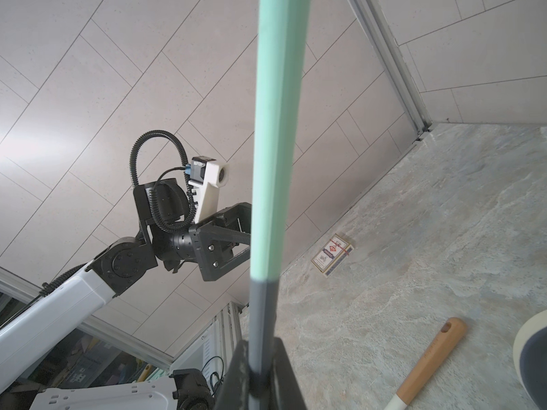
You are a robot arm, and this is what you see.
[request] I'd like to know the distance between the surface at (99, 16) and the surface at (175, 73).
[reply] Roughly 16.9 centimetres.
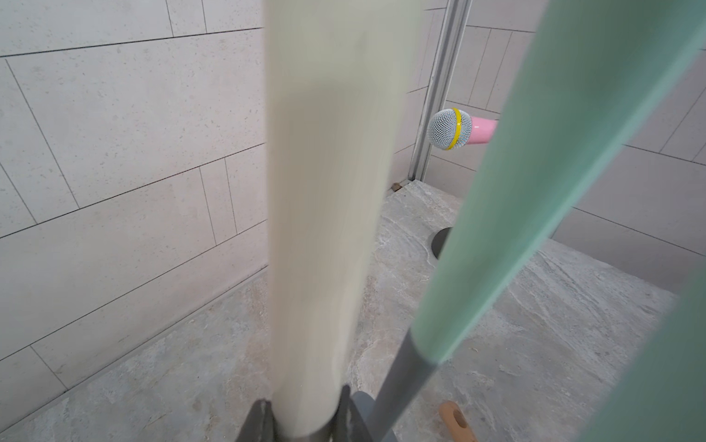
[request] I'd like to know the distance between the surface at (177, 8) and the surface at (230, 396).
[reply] Roughly 38.8 centimetres.
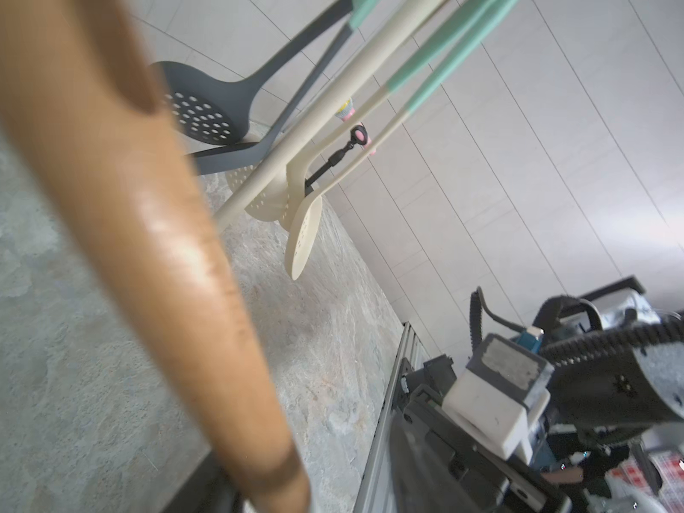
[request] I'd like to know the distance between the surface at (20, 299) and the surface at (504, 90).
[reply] Roughly 100.1 centimetres.
